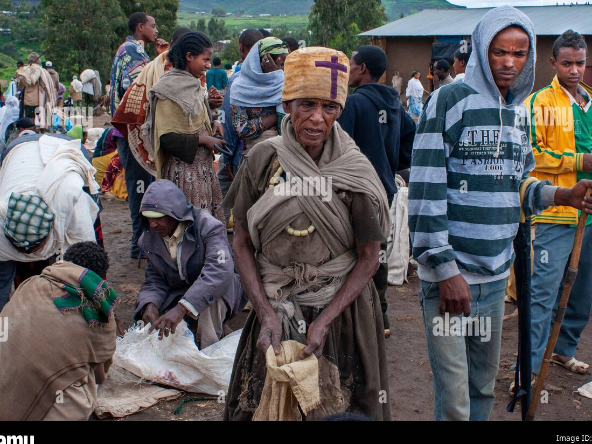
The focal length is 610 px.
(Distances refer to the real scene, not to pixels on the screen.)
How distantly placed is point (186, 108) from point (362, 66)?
1.46 m

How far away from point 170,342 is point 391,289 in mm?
2800

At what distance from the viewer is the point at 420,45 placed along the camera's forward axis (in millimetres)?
23951

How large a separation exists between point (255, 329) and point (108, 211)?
677 cm

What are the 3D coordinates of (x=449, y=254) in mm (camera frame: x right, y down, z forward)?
(641, 134, 2540)

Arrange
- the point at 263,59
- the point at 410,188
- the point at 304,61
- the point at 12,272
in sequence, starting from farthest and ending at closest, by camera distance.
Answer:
the point at 263,59 → the point at 12,272 → the point at 410,188 → the point at 304,61

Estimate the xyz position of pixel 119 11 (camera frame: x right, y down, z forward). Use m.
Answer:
(-7.54, -9.03, 26.06)

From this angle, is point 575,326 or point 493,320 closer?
point 493,320

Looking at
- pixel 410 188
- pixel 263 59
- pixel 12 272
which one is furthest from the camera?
pixel 263 59

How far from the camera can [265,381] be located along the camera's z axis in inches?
96.1

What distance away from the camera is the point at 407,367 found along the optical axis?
464 centimetres

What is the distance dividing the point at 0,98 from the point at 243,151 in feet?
26.0

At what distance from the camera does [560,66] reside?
400 cm

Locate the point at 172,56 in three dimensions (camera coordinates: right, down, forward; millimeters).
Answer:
(-1017, -1366, 5022)

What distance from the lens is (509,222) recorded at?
271 centimetres

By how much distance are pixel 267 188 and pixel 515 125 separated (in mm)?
1162

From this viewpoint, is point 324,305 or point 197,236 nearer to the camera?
point 324,305

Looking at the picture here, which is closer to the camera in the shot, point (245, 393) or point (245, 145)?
point (245, 393)

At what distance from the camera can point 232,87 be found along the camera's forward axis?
5.57m

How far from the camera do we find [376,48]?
469cm

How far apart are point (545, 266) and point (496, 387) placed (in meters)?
0.98

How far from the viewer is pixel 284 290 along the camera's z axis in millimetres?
2464

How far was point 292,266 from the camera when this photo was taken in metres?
2.43
